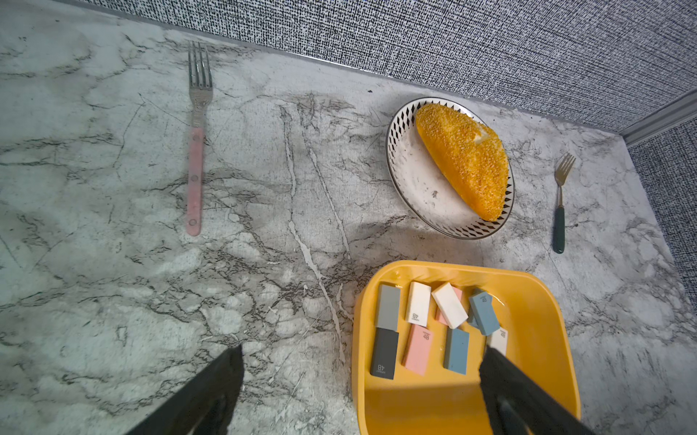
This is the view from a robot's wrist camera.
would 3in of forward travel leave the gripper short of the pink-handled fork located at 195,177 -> Yep
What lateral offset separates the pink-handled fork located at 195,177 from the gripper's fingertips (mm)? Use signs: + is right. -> -168
